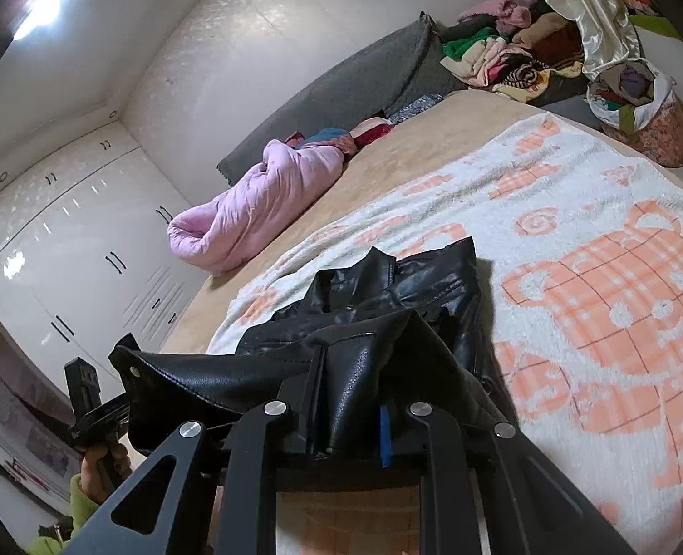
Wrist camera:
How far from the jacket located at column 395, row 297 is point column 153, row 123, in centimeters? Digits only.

326.1

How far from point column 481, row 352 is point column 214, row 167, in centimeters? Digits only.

284.3

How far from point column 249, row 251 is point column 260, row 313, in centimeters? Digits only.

62.2

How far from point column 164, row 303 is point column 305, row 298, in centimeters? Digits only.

226.3

